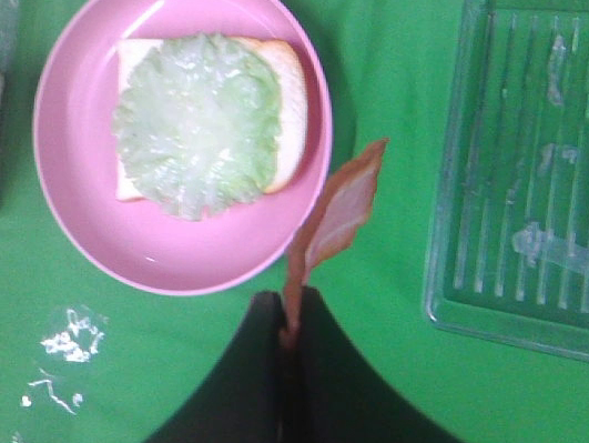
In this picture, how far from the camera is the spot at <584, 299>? 315 mm
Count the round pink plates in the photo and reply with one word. One
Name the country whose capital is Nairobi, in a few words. Kenya
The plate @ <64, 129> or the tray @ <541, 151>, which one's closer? the tray
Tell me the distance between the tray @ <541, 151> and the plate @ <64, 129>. 307 mm
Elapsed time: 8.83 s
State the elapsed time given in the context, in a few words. 8.83 s
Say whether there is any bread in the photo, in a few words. Yes, there is.
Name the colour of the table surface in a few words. Green
